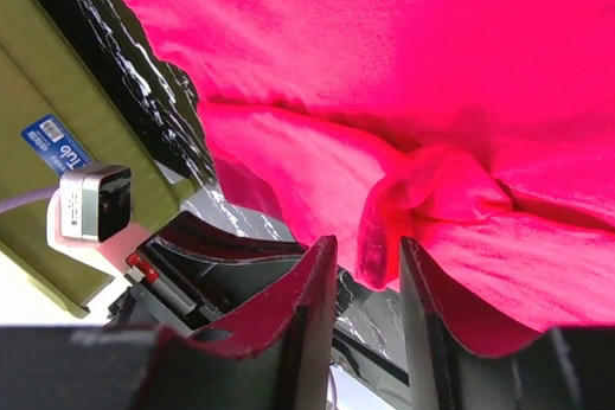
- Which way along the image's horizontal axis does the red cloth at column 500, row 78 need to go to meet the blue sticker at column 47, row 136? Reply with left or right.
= left
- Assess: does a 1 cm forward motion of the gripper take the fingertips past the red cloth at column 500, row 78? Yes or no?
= No
